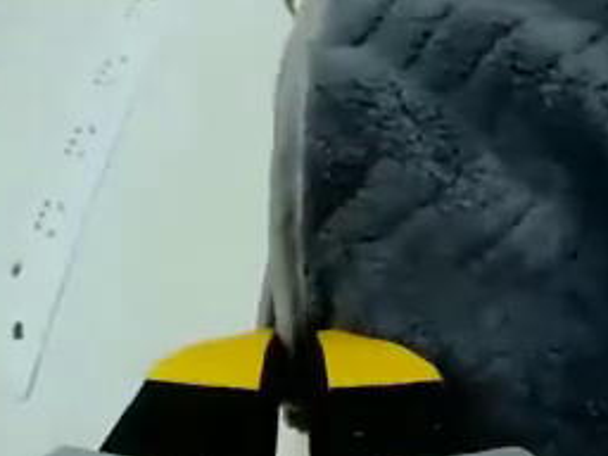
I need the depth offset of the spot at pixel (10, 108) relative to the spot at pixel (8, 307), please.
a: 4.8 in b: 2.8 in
b

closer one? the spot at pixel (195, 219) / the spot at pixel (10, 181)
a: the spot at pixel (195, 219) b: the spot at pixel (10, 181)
a

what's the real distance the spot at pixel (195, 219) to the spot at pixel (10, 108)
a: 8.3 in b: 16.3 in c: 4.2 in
a

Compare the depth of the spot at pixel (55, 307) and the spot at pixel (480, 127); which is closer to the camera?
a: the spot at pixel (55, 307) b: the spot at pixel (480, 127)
b

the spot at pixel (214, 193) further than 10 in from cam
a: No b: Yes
a

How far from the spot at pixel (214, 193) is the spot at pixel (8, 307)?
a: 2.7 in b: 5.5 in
b

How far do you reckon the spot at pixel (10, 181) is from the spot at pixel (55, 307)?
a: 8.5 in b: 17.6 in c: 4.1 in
c

